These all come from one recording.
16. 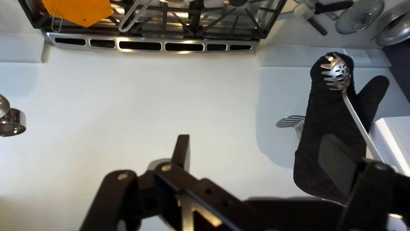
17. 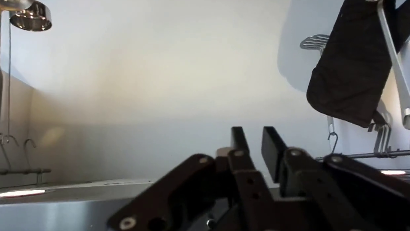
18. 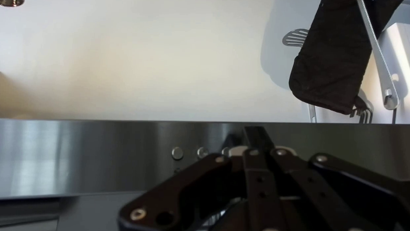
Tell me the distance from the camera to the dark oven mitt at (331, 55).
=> 51.8cm
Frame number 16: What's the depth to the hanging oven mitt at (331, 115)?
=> 56.5cm
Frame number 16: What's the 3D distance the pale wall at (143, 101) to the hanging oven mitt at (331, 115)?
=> 52.9cm
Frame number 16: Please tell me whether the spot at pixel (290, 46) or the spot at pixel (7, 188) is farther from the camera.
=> the spot at pixel (290, 46)
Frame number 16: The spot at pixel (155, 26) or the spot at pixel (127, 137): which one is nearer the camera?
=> the spot at pixel (127, 137)
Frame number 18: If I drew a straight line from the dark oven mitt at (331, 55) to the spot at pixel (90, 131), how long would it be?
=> 51.5cm
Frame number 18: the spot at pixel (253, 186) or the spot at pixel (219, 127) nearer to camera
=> the spot at pixel (253, 186)
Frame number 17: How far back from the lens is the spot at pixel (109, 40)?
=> 71.1cm
